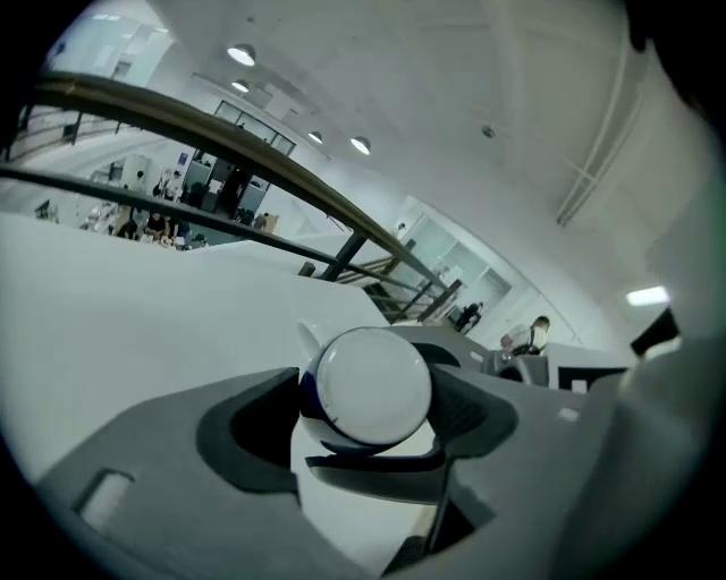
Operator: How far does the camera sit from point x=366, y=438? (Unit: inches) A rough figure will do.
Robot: Approximately 2 in.
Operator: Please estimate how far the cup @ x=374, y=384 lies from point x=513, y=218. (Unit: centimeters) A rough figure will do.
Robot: Approximately 426 cm.
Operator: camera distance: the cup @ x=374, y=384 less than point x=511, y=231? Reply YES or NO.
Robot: YES.
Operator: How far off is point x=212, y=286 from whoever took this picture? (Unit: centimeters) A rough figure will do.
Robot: Approximately 27 cm.
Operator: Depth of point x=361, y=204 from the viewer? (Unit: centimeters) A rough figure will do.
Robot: Approximately 499 cm.
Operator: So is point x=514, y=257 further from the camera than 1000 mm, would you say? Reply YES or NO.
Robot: YES.
